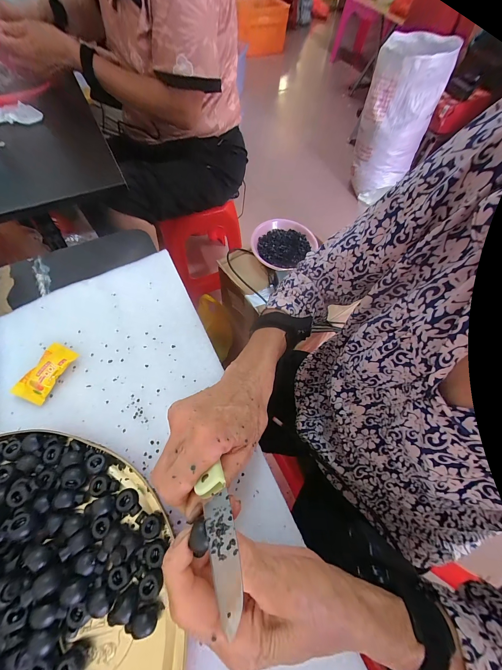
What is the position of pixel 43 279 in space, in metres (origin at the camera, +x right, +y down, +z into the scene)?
(-0.275, -0.073, 0.336)

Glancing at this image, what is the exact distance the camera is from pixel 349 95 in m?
2.054

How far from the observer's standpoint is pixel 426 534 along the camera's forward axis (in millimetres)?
313

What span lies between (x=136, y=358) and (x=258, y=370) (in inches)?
5.55

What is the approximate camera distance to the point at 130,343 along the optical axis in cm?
29.2

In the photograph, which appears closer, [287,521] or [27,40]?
[287,521]

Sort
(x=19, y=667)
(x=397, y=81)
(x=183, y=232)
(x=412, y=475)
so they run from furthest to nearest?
1. (x=397, y=81)
2. (x=183, y=232)
3. (x=412, y=475)
4. (x=19, y=667)

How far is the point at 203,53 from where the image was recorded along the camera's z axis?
18.76 inches

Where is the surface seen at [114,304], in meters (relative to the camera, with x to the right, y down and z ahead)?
(-0.166, -0.037, 0.307)

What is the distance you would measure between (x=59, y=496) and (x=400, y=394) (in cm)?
33.1

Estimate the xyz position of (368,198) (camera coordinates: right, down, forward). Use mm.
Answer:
(407, -474, 877)

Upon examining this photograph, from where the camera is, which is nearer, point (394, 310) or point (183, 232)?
point (394, 310)

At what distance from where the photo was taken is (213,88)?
0.545m

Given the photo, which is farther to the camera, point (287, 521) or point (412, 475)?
point (412, 475)

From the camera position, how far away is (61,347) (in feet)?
0.915

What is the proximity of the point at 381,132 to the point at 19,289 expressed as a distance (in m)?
1.660

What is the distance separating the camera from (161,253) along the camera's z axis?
0.327 metres

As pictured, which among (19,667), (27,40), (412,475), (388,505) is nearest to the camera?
(19,667)

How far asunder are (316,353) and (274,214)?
70.00 inches

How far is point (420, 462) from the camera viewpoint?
0.810 feet

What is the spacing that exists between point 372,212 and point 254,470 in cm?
28.8

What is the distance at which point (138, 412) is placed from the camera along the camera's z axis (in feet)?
0.849

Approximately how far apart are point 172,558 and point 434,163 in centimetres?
34.2
